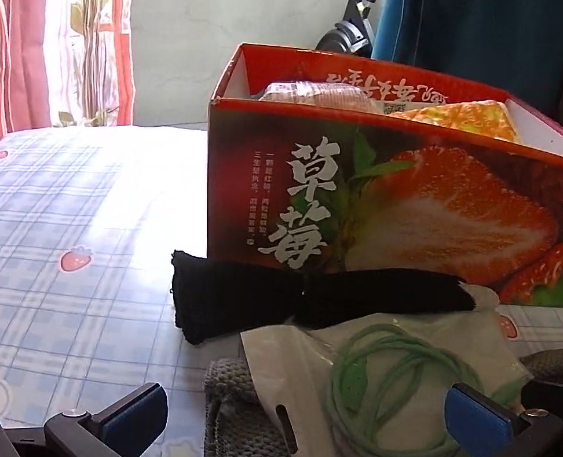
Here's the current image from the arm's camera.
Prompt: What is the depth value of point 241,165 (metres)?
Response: 0.245 metres

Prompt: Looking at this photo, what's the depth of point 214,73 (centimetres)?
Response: 200.8 centimetres

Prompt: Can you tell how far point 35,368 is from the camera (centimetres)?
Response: 21.5 centimetres

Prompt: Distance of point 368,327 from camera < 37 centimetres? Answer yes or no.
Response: yes

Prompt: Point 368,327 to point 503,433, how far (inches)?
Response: 5.5 inches

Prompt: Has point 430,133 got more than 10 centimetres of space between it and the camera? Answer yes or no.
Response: yes

